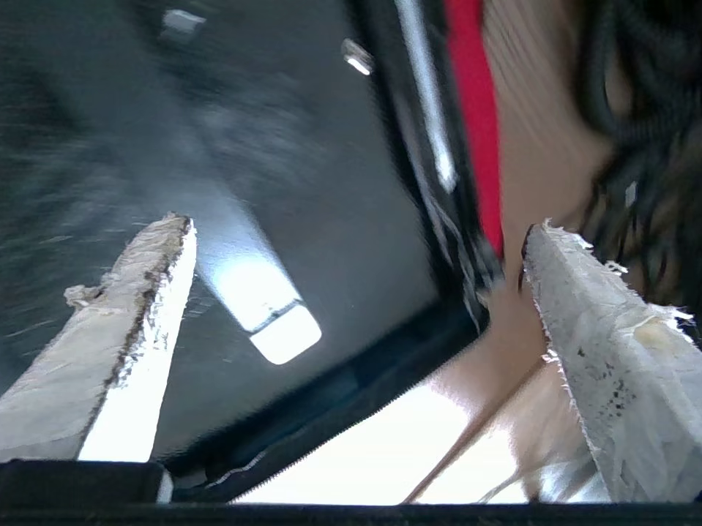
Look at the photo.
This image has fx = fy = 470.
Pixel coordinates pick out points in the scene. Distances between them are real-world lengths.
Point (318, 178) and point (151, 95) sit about 12.5 centimetres from each other.
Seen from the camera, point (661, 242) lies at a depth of 59.1 centimetres.
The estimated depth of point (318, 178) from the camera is 34.8 centimetres.
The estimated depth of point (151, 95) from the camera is 27.4 centimetres.
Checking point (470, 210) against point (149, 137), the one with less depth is point (149, 137).
